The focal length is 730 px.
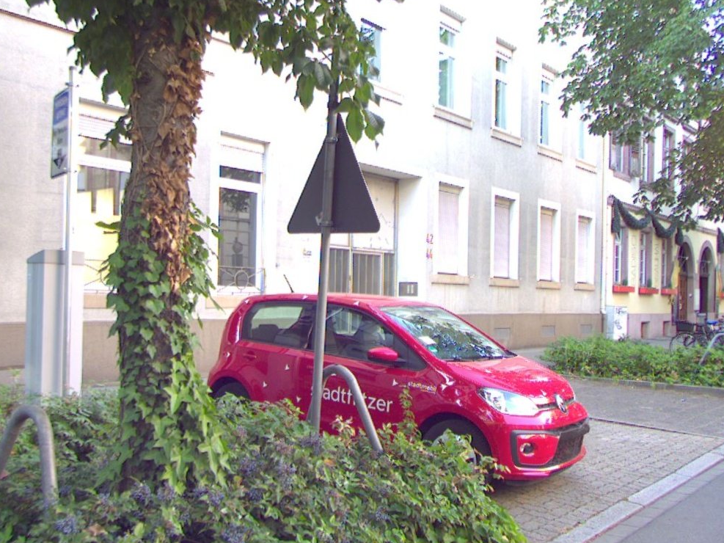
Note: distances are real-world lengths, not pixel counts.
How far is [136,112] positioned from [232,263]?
10.6 metres

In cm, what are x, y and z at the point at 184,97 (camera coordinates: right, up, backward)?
(-80, 76, -324)

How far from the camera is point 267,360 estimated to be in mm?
6715

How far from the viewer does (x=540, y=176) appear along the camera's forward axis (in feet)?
64.4

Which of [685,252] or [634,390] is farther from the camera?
[685,252]

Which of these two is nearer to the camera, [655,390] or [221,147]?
[221,147]

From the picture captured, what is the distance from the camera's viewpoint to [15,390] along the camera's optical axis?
5472 mm

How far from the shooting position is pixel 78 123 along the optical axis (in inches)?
366

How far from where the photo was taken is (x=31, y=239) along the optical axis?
34.4 m

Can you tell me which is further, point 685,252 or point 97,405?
point 685,252

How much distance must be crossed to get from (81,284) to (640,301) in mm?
24200

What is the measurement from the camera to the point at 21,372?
215 inches

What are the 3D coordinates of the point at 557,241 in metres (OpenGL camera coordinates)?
(5.32, 0.80, -20.79)

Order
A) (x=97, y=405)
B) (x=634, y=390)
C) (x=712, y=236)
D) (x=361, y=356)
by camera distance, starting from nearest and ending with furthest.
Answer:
(x=361, y=356)
(x=97, y=405)
(x=634, y=390)
(x=712, y=236)

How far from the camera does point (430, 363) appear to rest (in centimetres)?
575

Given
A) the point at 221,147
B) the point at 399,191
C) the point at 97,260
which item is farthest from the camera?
the point at 399,191

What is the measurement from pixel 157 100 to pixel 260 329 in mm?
3985

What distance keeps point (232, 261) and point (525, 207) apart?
8493 millimetres

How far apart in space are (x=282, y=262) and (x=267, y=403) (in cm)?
559

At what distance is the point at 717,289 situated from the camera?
3391 centimetres

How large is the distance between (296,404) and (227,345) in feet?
3.55

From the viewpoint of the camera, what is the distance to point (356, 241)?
14.7 metres

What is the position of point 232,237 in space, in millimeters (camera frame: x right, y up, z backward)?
(-648, 164, -3579)
